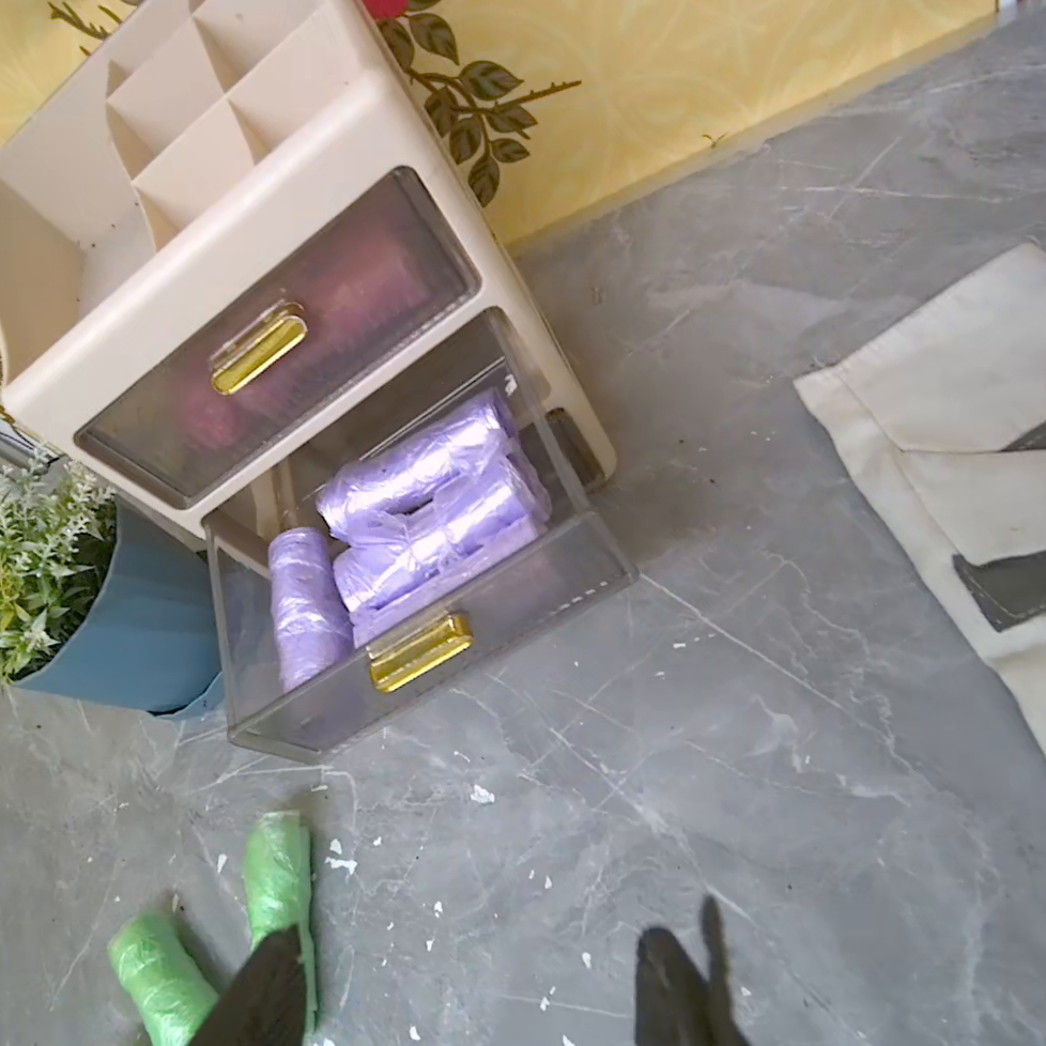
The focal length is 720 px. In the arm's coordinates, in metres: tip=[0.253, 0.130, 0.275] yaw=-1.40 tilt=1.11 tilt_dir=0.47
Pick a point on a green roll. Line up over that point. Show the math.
Green roll: at (160, 977)
Going straight down, the gripper lands at: (792, 1021)
Offset right in the image ≈ -0.337 m
Offset up in the image ≈ 0.022 m
Image right, in the arm's axes = (cos(yaw), sin(yaw)) = (cos(-1.40), sin(-1.40)) = (0.170, -0.985)
Image up, in the arm's axes = (-sin(yaw), cos(yaw)) = (0.985, 0.170)
Move = offset right * image right + offset up * image up = -0.337 * (0.170, -0.985) + 0.022 * (0.985, 0.170) = (-0.036, 0.336) m
Goal = tip + move = (0.253, 0.130) + (-0.036, 0.336) = (0.217, 0.466) m
Length of the move = sqrt((-0.036)^2 + 0.336^2) = 0.338 m
Already lined up (within 0.02 m)? 0.338 >= 0.02, so no
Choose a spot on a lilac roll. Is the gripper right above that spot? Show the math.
Lilac roll: at (310, 620)
Going straight down, the gripper lands at: (792, 1021)
Offset right in the image ≈ -0.166 m
Offset up in the image ≈ 0.155 m
Image right, in the arm's axes = (cos(yaw), sin(yaw)) = (cos(-1.40), sin(-1.40)) = (0.170, -0.985)
Image up, in the arm's axes = (-sin(yaw), cos(yaw)) = (0.985, 0.170)
Move = offset right * image right + offset up * image up = -0.166 * (0.170, -0.985) + 0.155 * (0.985, 0.170) = (0.124, 0.190) m
Goal = tip + move = (0.253, 0.130) + (0.124, 0.190) = (0.377, 0.320) m
Length of the move = sqrt(0.124^2 + 0.190^2) = 0.227 m
Lined up (within 0.02 m)? 0.227 >= 0.02, so no
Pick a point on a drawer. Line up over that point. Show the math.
Drawer: at (381, 273)
Going straight down, the gripper lands at: (792, 1021)
Offset right in the image ≈ -0.072 m
Offset up in the image ≈ 0.248 m
Image right, in the arm's axes = (cos(yaw), sin(yaw)) = (cos(-1.40), sin(-1.40)) = (0.170, -0.985)
Image up, in the arm's axes = (-sin(yaw), cos(yaw)) = (0.985, 0.170)
Move = offset right * image right + offset up * image up = -0.072 * (0.170, -0.985) + 0.248 * (0.985, 0.170) = (0.232, 0.113) m
Goal = tip + move = (0.253, 0.130) + (0.232, 0.113) = (0.485, 0.243) m
Length of the move = sqrt(0.232^2 + 0.113^2) = 0.258 m
Already lined up (within 0.02 m)? 0.258 >= 0.02, so no
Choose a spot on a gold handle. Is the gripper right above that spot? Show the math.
Gold handle: at (274, 335)
Going straight down, the gripper lands at: (792, 1021)
Offset right in the image ≈ -0.119 m
Offset up in the image ≈ 0.229 m
Image right, in the arm's axes = (cos(yaw), sin(yaw)) = (cos(-1.40), sin(-1.40)) = (0.170, -0.985)
Image up, in the arm's axes = (-sin(yaw), cos(yaw)) = (0.985, 0.170)
Move = offset right * image right + offset up * image up = -0.119 * (0.170, -0.985) + 0.229 * (0.985, 0.170) = (0.205, 0.156) m
Goal = tip + move = (0.253, 0.130) + (0.205, 0.156) = (0.458, 0.286) m
Length of the move = sqrt(0.205^2 + 0.156^2) = 0.258 m
Lined up (within 0.02 m)? 0.258 >= 0.02, so no
